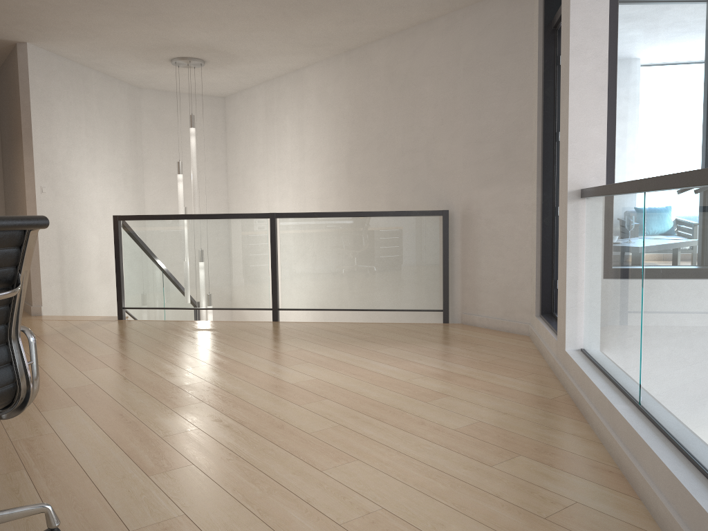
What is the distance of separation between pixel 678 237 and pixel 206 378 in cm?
271

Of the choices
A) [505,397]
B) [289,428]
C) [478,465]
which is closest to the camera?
[478,465]

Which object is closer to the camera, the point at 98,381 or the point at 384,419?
the point at 384,419

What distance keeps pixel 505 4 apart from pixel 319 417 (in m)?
3.61

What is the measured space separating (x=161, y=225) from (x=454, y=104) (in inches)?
115

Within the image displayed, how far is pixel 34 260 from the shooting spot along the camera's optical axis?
6178 millimetres

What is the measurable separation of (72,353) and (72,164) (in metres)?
3.04

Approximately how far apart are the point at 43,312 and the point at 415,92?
4.30 metres

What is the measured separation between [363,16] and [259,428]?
3897 mm

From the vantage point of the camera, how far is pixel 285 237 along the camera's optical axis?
18.4ft

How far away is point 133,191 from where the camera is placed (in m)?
8.04

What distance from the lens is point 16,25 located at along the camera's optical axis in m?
5.46

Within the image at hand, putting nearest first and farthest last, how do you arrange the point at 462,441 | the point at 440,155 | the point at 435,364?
the point at 462,441 → the point at 435,364 → the point at 440,155

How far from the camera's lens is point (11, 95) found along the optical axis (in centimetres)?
646

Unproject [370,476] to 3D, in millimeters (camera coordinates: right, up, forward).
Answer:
(64, -791, 2305)

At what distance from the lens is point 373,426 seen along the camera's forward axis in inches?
112

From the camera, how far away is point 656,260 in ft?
7.32

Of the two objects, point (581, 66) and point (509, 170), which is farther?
point (509, 170)

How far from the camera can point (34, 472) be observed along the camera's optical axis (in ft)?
7.82

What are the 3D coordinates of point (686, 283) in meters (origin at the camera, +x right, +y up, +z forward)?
(1.06, -0.06, 1.95)

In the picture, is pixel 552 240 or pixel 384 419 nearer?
pixel 384 419

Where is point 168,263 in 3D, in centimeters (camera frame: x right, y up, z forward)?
(-175, 2, 579)

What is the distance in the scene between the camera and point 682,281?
1.99m
